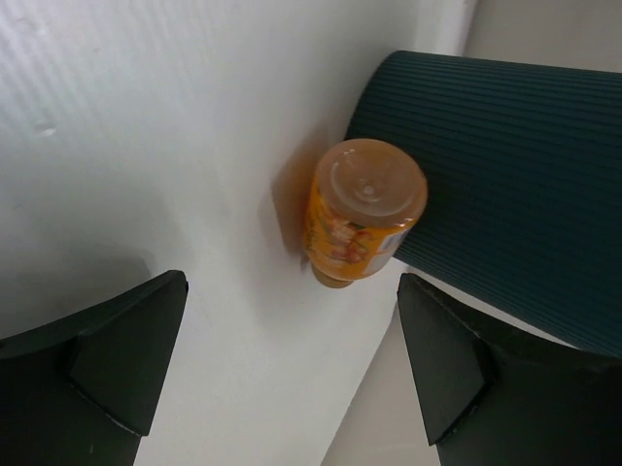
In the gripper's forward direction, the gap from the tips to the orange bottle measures 6.6 cm.
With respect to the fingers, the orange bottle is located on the right.
